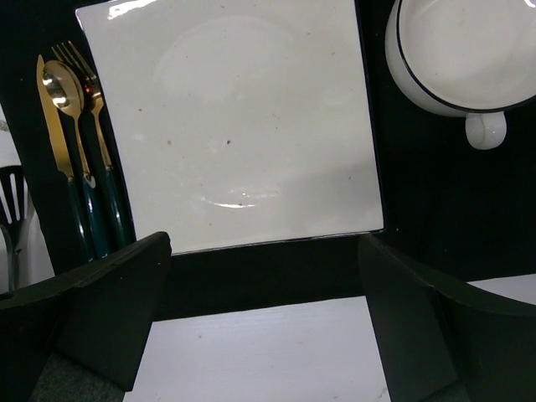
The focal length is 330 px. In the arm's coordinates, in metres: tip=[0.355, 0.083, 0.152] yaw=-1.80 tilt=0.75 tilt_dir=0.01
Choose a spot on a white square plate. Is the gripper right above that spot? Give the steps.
White square plate: pixel (237, 100)
Spot straight below the gripper: (300, 201)
Offset right in the picture ≈ -0.053 m
Offset up in the picture ≈ 0.080 m
Picture right, in the arm's axes = (cos(yaw), sin(yaw)) = (cos(-1.80), sin(-1.80)) = (-0.227, -0.974)
Picture up, in the arm's axes = (-sin(yaw), cos(yaw)) = (0.974, -0.227)
Move = offset right * picture right + offset up * picture up = -0.053 * (-0.227, -0.974) + 0.080 * (0.974, -0.227) = (0.090, 0.033) m
New position = tip + move = (0.355, 0.083) + (0.090, 0.033) = (0.445, 0.116) m
Distance to move = sqrt(0.090^2 + 0.033^2) = 0.096 m
Lined up (within 0.02 m)? 0.096 >= 0.02, so no
